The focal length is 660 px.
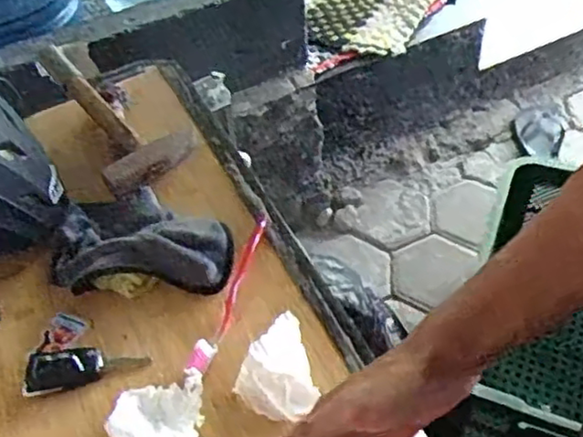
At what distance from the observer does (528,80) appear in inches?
72.48

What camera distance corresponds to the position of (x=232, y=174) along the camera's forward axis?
0.760 metres

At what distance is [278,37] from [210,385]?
2.837 feet

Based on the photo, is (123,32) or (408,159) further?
(408,159)

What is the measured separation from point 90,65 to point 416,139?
35.68 inches

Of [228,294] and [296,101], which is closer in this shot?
[228,294]

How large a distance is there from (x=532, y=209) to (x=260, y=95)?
0.586 metres

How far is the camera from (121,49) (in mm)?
1159

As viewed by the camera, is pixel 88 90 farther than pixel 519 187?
No

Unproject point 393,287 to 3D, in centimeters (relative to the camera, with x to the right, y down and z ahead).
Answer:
(23.1, 15.6, 150.4)

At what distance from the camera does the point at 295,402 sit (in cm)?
55.8

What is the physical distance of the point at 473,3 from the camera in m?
1.684

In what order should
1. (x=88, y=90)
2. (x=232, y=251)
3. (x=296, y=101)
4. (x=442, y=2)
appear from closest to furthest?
(x=232, y=251) → (x=88, y=90) → (x=296, y=101) → (x=442, y=2)

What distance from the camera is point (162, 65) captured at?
0.865 m

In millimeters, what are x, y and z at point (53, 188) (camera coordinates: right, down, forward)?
(-259, -32, 718)

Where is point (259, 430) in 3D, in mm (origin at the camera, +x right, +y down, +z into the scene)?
(-28, 182, 569)

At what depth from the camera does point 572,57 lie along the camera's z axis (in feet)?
6.158

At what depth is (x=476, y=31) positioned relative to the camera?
5.420 feet

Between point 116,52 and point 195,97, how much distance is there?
0.391m

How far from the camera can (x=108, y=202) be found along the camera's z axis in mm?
750

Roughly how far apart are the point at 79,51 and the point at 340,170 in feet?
2.456

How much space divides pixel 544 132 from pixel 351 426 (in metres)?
1.536

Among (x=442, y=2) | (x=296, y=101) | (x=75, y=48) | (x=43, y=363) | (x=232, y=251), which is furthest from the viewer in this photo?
(x=442, y=2)
